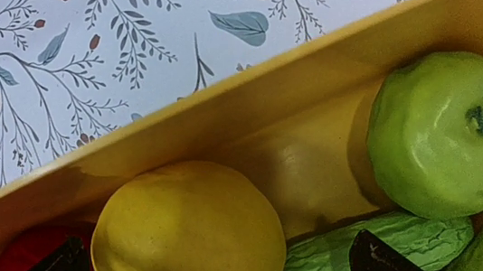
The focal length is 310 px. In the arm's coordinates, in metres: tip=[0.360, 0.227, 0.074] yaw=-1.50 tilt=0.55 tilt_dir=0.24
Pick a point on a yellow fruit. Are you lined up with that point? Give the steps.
Yellow fruit: pixel (187, 238)
Where the gripper would land: (218, 253)
Gap right in the picture ≈ -0.008 m
Gap up in the picture ≈ 0.009 m
Picture right, in the arm's axes = (cos(yaw), sin(yaw)) = (cos(-1.50), sin(-1.50)) = (0.071, -0.997)
Picture up, in the arm's axes = (-sin(yaw), cos(yaw)) = (0.997, 0.071)
Move = gap right * picture right + gap up * picture up = -0.008 * (0.071, -0.997) + 0.009 * (0.997, 0.071) = (0.008, 0.009) m
Goal = tip + move = (0.360, 0.227) + (0.008, 0.009) = (0.368, 0.236) m
Length of the move = sqrt(0.008^2 + 0.009^2) = 0.012 m
Lined up (within 0.02 m)? 0.012 < 0.02, so yes
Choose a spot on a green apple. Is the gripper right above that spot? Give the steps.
Green apple: pixel (440, 134)
Where the gripper would land: (218, 253)
Gap right in the picture ≈ 0.079 m
Gap up in the picture ≈ 0.037 m
Picture right, in the arm's axes = (cos(yaw), sin(yaw)) = (cos(-1.50), sin(-1.50)) = (0.071, -0.997)
Picture up, in the arm's axes = (-sin(yaw), cos(yaw)) = (0.997, 0.071)
Move = gap right * picture right + gap up * picture up = 0.079 * (0.071, -0.997) + 0.037 * (0.997, 0.071) = (0.042, -0.076) m
Goal = tip + move = (0.360, 0.227) + (0.042, -0.076) = (0.402, 0.151) m
Length of the move = sqrt(0.042^2 + (-0.076)^2) = 0.087 m
Lined up (within 0.02 m)? 0.087 >= 0.02, so no
